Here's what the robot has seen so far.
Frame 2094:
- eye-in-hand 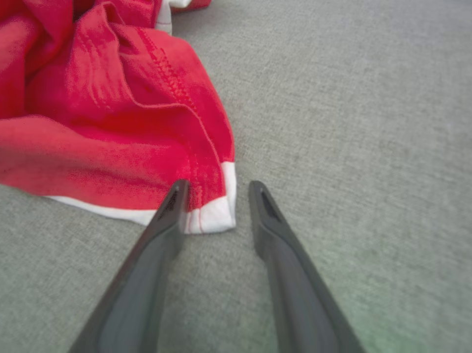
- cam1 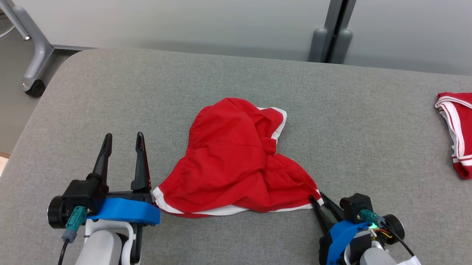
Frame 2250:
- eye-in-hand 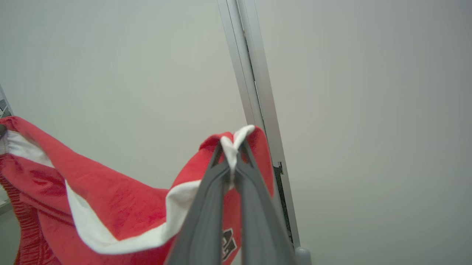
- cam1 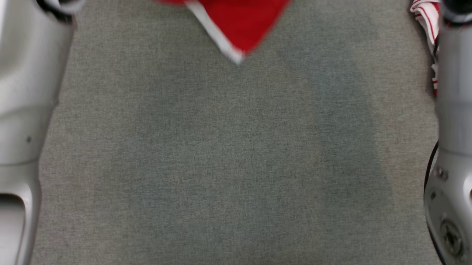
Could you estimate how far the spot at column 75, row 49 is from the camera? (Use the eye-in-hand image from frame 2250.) 50.7cm
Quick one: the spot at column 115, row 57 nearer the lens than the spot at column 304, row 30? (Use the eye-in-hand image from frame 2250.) nope
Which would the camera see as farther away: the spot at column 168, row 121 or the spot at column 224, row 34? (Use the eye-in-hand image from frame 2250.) the spot at column 168, row 121
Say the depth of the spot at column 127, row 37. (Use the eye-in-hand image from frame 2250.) 44.4cm
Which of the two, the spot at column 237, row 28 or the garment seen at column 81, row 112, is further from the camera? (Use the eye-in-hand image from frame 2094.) the spot at column 237, row 28
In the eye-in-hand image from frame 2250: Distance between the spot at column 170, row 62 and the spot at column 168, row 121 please 15.1cm
